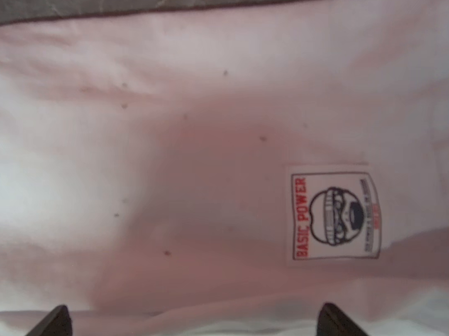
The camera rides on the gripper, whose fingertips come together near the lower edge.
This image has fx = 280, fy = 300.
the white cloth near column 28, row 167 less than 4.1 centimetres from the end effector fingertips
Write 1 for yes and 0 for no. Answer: 0
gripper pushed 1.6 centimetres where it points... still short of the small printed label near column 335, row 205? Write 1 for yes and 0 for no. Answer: 1
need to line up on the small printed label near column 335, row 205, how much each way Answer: For the TCP to aim directly at the small printed label near column 335, row 205, the required in-plane correction is 6.4 centimetres right and 1.9 centimetres up.
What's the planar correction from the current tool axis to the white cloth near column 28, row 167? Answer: Aligning the claw with the white cloth near column 28, row 167 in the gripper frame takes 6.8 centimetres left and 3.3 centimetres up.
